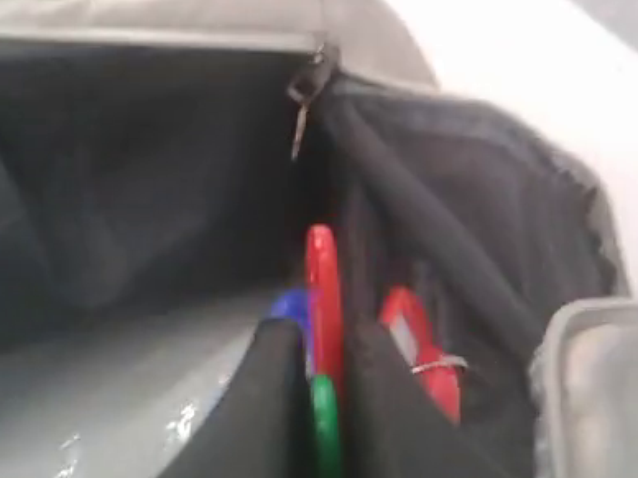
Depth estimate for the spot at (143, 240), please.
The depth is 28.3 centimetres.
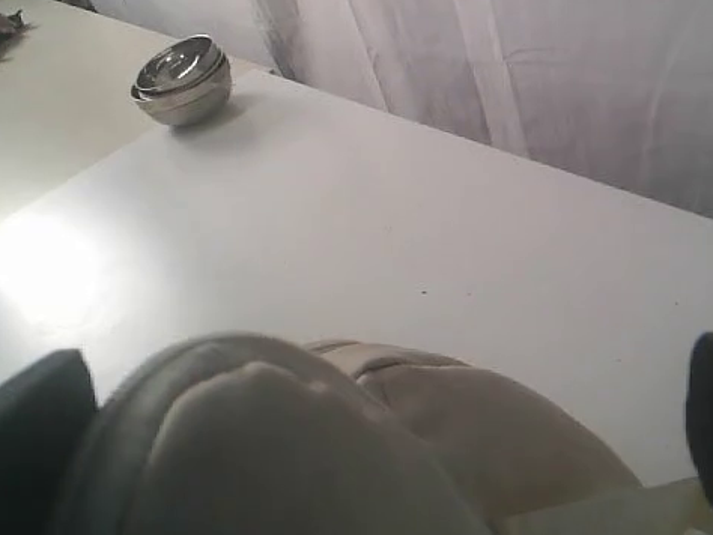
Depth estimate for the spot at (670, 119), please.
The depth is 68.2 centimetres.
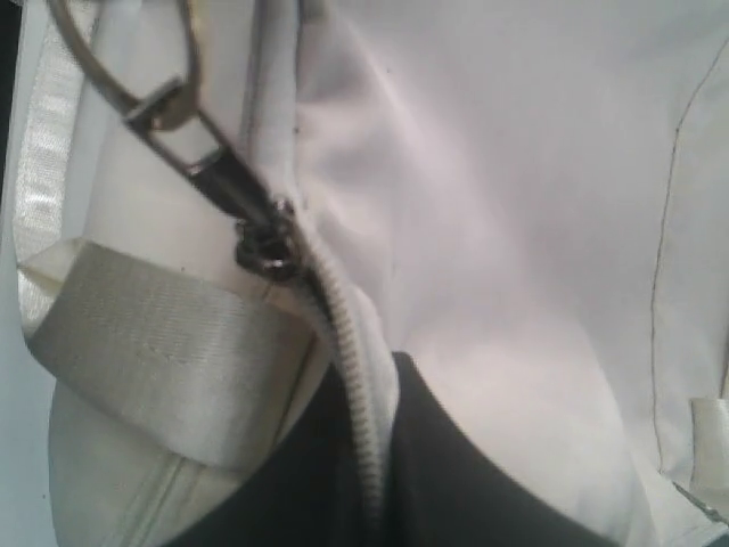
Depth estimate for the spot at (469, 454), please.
The depth is 8.0 centimetres.
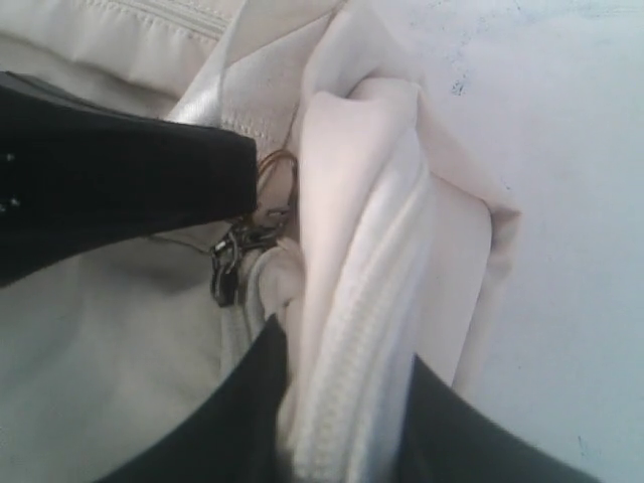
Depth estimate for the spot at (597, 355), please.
The depth is 25.5 centimetres.
